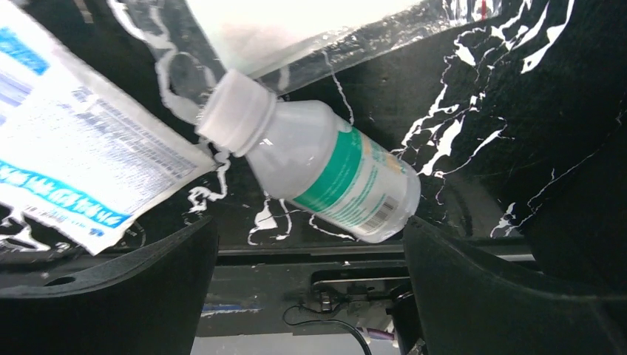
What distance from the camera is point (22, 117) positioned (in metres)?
0.13

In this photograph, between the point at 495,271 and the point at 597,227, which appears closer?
the point at 495,271

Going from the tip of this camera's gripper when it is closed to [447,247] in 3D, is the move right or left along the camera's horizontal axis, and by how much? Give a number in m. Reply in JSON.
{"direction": "right", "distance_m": 0.044}

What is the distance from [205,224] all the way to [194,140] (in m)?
0.05

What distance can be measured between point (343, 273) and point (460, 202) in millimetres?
107

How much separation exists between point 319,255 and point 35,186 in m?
0.17

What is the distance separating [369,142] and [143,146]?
0.10 meters

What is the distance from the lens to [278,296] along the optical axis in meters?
0.28

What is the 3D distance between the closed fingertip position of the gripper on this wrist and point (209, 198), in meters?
0.07

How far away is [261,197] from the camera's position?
7.57 inches

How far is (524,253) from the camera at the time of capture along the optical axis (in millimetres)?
247

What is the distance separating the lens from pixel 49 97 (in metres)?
0.12

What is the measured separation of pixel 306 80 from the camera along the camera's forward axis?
14.3 centimetres

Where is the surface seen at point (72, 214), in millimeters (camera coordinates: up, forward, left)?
(-18, 165, 126)

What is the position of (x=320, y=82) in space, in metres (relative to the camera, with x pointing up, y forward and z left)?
(0.045, 0.145, -0.003)

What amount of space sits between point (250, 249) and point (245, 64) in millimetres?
137

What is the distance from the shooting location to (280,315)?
11.80 inches

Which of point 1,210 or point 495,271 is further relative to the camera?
point 1,210

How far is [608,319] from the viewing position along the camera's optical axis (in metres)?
0.05

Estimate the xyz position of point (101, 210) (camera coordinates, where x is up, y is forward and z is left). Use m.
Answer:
(-0.015, 0.164, 0.110)

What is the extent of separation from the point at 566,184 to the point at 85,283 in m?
0.25

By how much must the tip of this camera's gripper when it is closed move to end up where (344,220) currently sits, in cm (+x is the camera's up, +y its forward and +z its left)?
(0.1, -0.3, -1.6)

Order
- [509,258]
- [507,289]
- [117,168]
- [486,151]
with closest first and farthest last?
[507,289] < [117,168] < [486,151] < [509,258]

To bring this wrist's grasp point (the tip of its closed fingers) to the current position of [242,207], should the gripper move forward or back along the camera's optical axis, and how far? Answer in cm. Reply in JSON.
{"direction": "forward", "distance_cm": 4.8}

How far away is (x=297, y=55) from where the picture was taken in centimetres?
13.3

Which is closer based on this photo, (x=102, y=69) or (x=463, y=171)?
(x=102, y=69)

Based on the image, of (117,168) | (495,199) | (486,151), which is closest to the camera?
(117,168)
